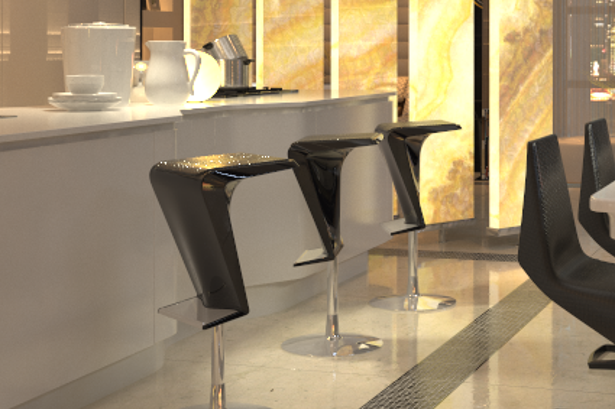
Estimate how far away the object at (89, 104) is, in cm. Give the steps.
Opposite edges: (48, 101), (122, 102)
Physical span: about 27.1 cm
Apparent span = sqrt((122 - 48)^2 + (102 - 101)^2) = 74 px
Focal length: about 1280 px
Depth = focal length * physical span / apparent span = 1280 * 27.1 / 74 = 468.8 cm
